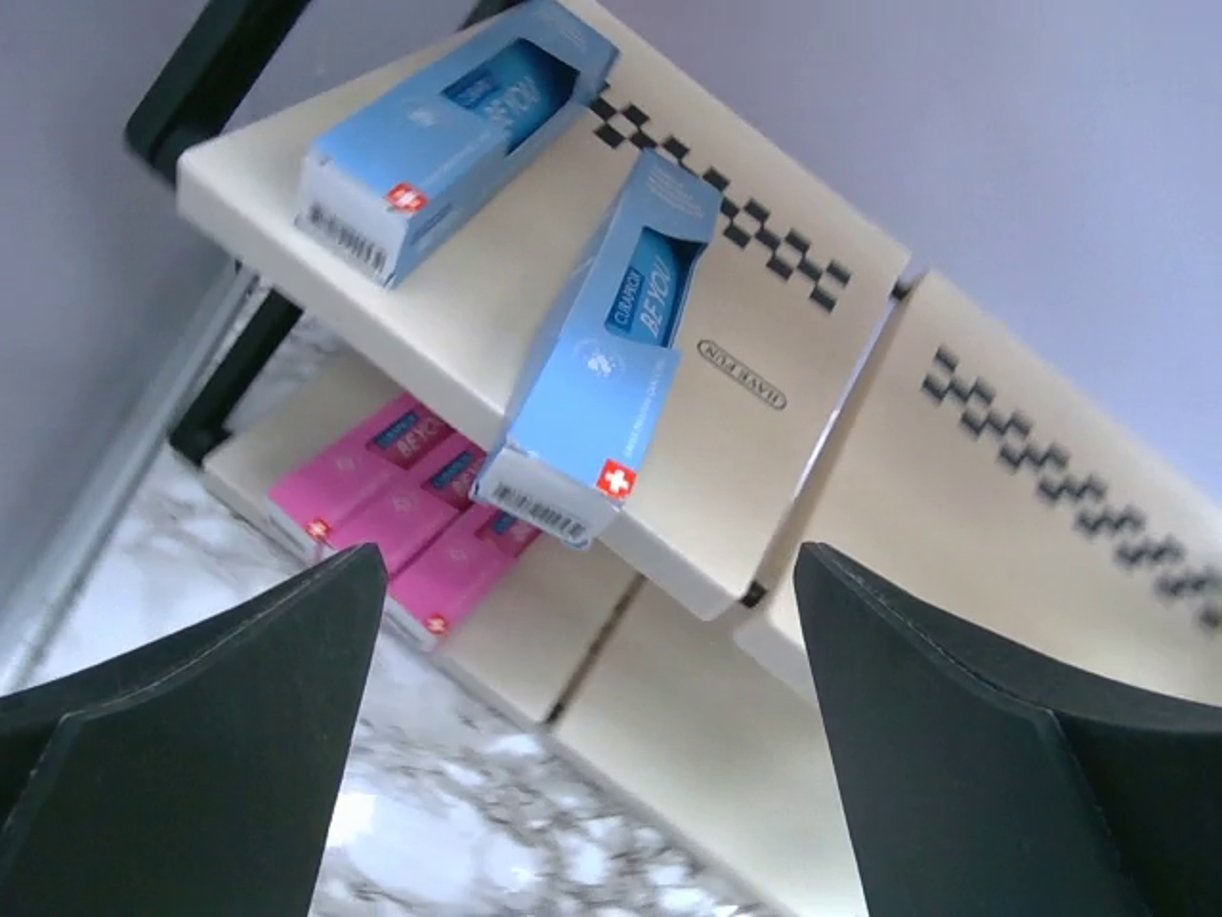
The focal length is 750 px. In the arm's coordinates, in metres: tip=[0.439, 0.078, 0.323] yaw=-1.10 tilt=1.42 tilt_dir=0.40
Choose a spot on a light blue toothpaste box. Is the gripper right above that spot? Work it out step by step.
Light blue toothpaste box: pixel (587, 402)
Spot straight below the gripper: (364, 774)
Offset right in the image: about 0.013 m
Offset up in the image: about 0.064 m
Image right, in the arm's axes = (cos(yaw), sin(yaw)) = (cos(-1.10), sin(-1.10)) = (0.454, -0.891)
Image up, in the arm's axes = (-sin(yaw), cos(yaw)) = (0.891, 0.454)
Move = offset right * image right + offset up * image up = 0.013 * (0.454, -0.891) + 0.064 * (0.891, 0.454) = (0.063, 0.017) m
New position = tip + move = (0.439, 0.078) + (0.063, 0.017) = (0.502, 0.095) m
Distance to move = sqrt(0.063^2 + 0.017^2) = 0.065 m
Lined up (within 0.02 m)? 0.065 >= 0.02, so no
